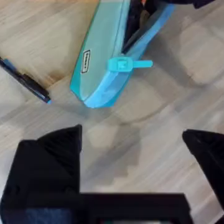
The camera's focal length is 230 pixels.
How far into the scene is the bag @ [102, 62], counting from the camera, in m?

0.288

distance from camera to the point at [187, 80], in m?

0.429

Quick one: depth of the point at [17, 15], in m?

0.335

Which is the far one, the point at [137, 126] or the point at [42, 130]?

point at [137, 126]

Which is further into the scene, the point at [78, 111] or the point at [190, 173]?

point at [190, 173]

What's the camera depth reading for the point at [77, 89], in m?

0.340

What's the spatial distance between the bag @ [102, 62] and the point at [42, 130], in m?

0.139

